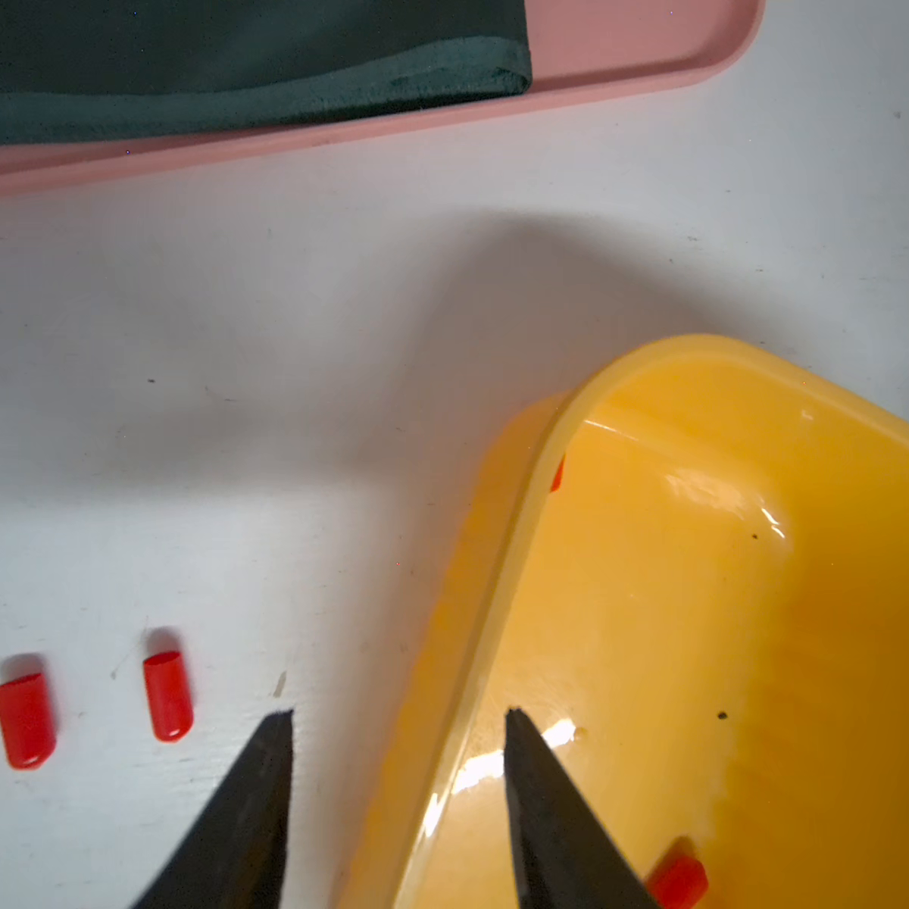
is the shallow yellow-orange plastic box seen at (741, 613) more right than the gripper fingers
[A] No [B] Yes
B
gripper pushed 4.5 inches where it points... still short of the shallow yellow-orange plastic box seen at (741, 613)?
[A] Yes [B] No
B
